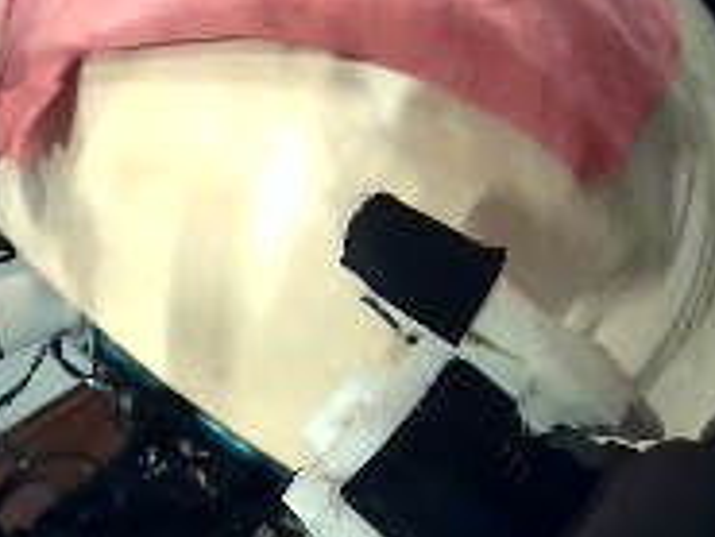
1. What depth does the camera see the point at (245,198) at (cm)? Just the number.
13.6
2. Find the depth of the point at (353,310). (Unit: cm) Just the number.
14.1
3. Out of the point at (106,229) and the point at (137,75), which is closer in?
point at (137,75)
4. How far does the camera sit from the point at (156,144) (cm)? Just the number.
13.5
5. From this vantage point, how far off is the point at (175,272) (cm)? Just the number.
15.7
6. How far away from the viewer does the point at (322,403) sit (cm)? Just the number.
16.0
